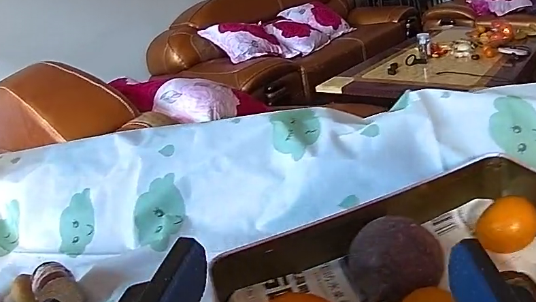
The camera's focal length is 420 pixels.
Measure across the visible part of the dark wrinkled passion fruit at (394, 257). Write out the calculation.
Physical size ≈ 5.2 cm
Endpoints: (346, 277), (438, 240)
Size in the image = √((438 − 346)² + (277 − 240)²) = 99 px
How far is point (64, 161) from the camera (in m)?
0.34
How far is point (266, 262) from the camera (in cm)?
22.4
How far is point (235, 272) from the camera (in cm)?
21.7
